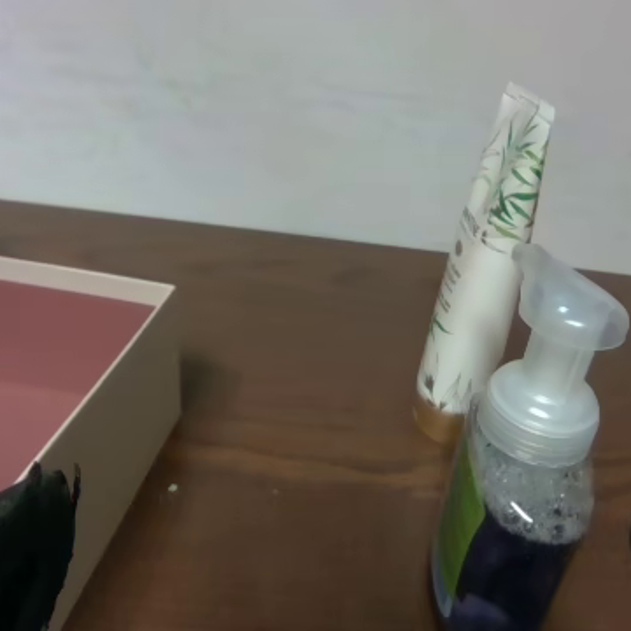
Is the pump soap bottle @ (x=517, y=507) positioned less than 9 cm from the arm's fingertips? Answer yes or no.
No.

Does the extended centerline of the gripper come within 4.9 cm of the tall white lotion tube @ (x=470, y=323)? Answer yes or no.
No.

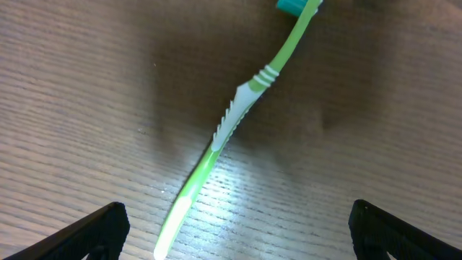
Is the toothbrush positioned less than 3 cm from the arm's fingertips? Answer yes or no.
No.

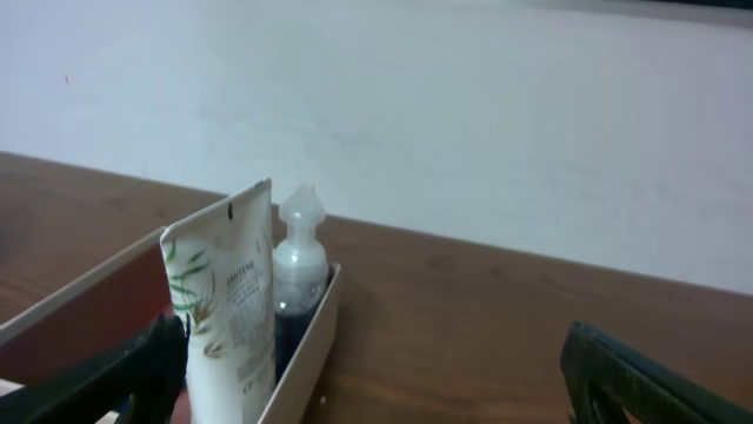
Is the white leaf-printed tube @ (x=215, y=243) positioned less than 5 cm from the arm's fingertips? Answer yes or no.
No.

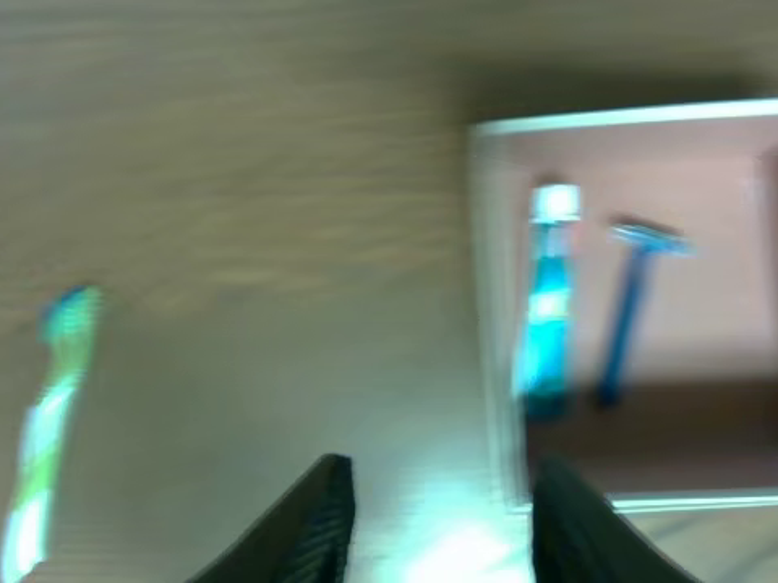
Is the toothbrush @ (x=70, y=323) positioned less than 20 cm from the arm's fingertips? Answer yes or no.
No.

